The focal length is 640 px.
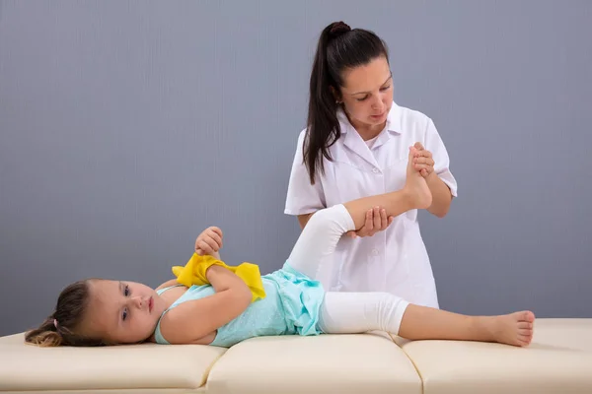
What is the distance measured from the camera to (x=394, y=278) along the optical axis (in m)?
2.06

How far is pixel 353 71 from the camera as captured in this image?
1929 mm

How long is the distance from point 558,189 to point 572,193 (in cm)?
6

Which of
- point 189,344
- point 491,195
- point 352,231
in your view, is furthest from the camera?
point 491,195

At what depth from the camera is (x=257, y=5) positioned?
2730 millimetres

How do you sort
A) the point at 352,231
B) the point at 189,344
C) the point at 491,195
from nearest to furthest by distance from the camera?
1. the point at 189,344
2. the point at 352,231
3. the point at 491,195

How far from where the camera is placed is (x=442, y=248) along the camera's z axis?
2.68 m

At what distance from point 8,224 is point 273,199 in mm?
1136

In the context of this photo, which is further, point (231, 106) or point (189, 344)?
point (231, 106)

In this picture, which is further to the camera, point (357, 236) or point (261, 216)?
point (261, 216)

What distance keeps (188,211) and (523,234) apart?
141 centimetres

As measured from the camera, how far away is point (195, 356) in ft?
4.40

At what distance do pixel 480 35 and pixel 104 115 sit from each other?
5.35 feet

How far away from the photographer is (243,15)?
2732mm

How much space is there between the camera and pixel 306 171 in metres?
2.15

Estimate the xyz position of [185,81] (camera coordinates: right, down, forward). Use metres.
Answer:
(-0.48, -0.50, 2.73)

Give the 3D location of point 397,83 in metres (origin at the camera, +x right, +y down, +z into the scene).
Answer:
(0.43, -0.48, 2.71)

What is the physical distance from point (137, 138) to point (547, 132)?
1.73 m

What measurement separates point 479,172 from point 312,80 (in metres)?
0.96

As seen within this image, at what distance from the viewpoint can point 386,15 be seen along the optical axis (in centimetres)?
271

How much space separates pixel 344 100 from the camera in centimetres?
206

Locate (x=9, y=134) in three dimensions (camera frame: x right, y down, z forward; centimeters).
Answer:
(-123, -27, 274)

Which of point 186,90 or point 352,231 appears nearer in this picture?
point 352,231
